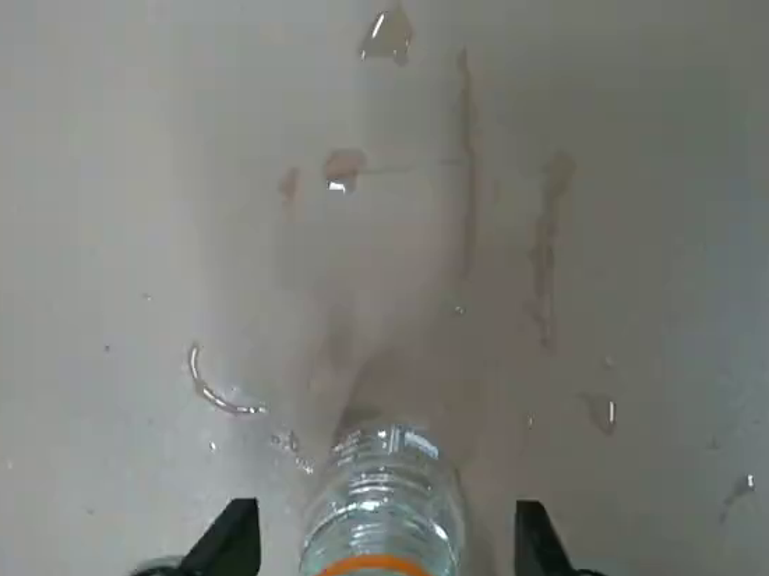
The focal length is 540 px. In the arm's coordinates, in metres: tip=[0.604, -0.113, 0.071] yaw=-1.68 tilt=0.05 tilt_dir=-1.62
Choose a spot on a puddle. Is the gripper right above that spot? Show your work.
Puddle: at (390, 35)
Going straight down, the gripper lands at: (389, 517)
Gap right in the picture ≈ -0.001 m
Gap up in the picture ≈ 0.161 m
Picture right, in the arm's axes = (cos(yaw), sin(yaw)) = (cos(-1.68), sin(-1.68)) = (-0.109, -0.994)
Picture up, in the arm's axes = (-sin(yaw), cos(yaw)) = (0.994, -0.109)
Move = gap right × picture right + gap up × picture up = -0.001 × (-0.109, -0.994) + 0.161 × (0.994, -0.109) = (0.160, -0.017) m
New position = tip + move = (0.604, -0.113) + (0.160, -0.017) = (0.764, -0.130) m
Distance to move = √(0.160² + (-0.017)²) = 0.161 m
Lined up (within 0.02 m)? 0.161 ≥ 0.02, so no
